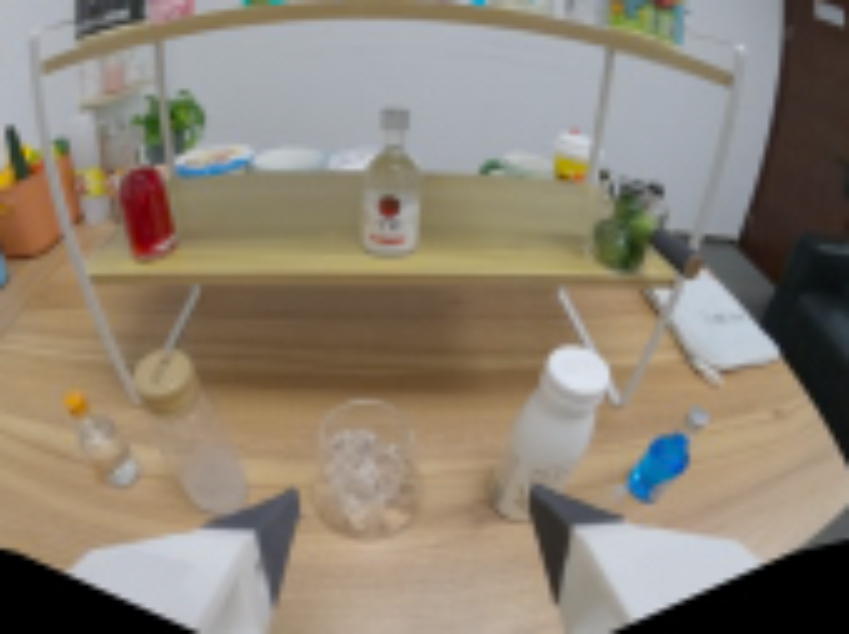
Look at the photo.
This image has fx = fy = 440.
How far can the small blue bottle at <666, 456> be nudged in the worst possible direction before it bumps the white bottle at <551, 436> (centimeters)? 9.0 cm
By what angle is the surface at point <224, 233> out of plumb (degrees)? 88°
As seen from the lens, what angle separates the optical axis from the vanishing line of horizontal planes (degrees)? 37°
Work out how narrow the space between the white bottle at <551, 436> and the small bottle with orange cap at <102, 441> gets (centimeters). 28.7 cm
